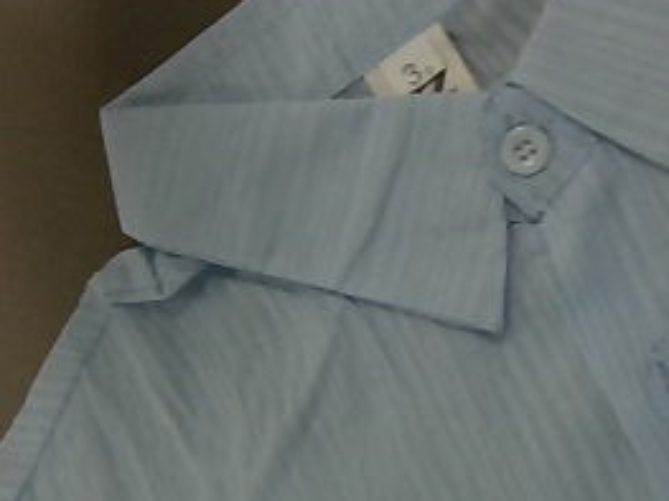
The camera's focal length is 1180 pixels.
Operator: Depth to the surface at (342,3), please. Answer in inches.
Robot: roughly 13.0 inches
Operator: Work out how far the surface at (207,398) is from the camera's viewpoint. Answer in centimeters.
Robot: roughly 34.0 centimeters
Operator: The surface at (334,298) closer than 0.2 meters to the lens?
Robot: no
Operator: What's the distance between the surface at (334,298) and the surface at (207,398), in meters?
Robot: roughly 0.050 meters
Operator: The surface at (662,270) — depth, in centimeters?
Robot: roughly 28.1 centimeters
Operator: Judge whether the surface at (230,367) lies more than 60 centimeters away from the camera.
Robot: no
